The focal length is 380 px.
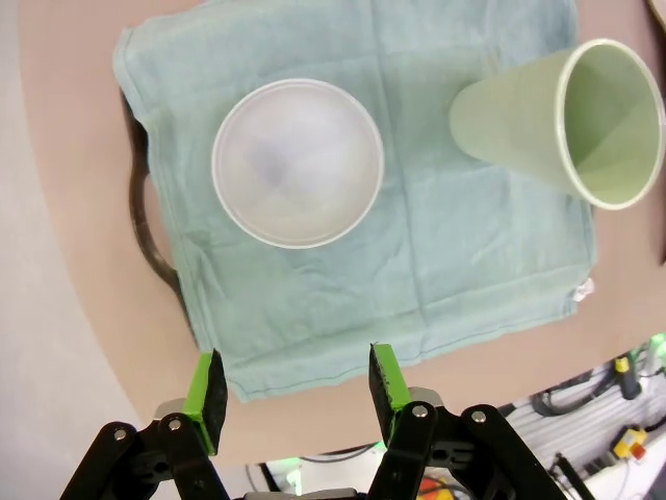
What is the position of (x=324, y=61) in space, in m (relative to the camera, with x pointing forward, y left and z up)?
(0.270, 0.001, 0.153)

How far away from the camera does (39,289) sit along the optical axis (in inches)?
46.89

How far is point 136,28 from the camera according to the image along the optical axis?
250mm

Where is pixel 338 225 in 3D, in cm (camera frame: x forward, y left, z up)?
(28.1, -1.0, 2.4)

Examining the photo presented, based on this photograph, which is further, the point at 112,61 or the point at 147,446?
the point at 112,61

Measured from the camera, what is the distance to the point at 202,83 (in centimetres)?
26.8

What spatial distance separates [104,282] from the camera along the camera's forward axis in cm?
32.2

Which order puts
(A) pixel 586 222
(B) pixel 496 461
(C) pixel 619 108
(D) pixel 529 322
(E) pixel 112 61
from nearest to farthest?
(B) pixel 496 461 < (C) pixel 619 108 < (E) pixel 112 61 < (A) pixel 586 222 < (D) pixel 529 322

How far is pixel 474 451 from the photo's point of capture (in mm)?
97

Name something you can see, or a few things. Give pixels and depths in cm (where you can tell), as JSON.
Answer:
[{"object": "white bowl", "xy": [299, 164], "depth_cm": 28.9}, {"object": "mint green cup", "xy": [567, 125]}]

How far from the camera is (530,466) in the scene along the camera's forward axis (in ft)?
0.26

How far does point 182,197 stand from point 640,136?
1.091 feet

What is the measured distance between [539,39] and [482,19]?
0.202ft

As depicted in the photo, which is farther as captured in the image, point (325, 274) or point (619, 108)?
point (325, 274)

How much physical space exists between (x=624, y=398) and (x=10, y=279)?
203.8 cm

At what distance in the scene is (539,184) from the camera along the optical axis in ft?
1.02

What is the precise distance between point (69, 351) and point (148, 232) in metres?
1.43

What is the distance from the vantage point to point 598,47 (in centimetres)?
12.7
